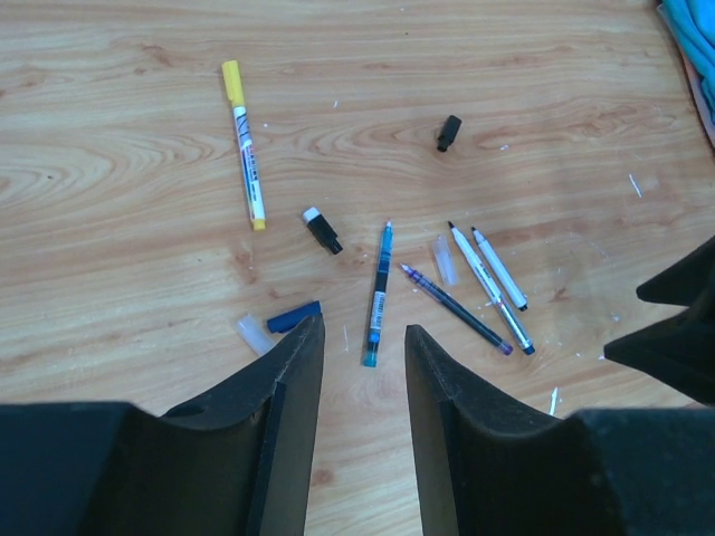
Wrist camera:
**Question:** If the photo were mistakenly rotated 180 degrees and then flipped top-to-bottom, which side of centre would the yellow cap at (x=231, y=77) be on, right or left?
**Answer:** right

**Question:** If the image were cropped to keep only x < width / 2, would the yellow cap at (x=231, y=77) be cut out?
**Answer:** no

